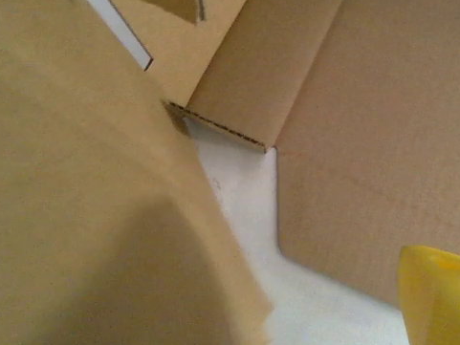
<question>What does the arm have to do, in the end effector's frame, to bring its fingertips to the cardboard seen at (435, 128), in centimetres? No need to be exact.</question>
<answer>Right 8cm, down 2cm, forward 12cm</answer>
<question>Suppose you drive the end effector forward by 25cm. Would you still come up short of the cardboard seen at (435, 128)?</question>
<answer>No</answer>
